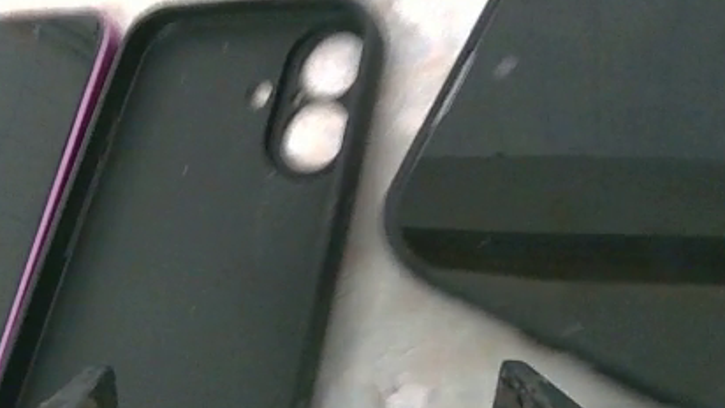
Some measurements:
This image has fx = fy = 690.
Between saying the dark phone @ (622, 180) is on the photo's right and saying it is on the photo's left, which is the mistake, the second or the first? the second
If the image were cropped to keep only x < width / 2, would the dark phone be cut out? yes
